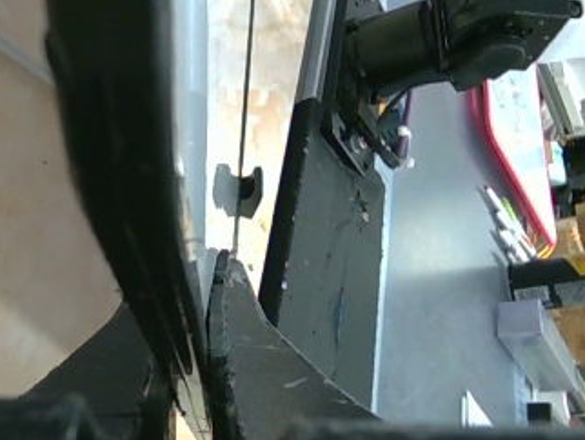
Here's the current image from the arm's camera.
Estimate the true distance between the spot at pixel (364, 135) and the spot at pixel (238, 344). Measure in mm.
443
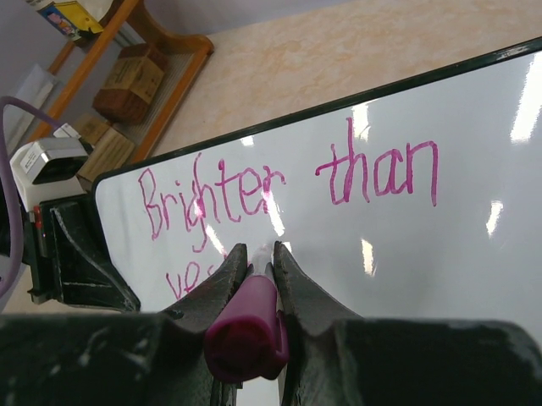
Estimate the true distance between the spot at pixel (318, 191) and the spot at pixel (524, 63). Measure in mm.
115
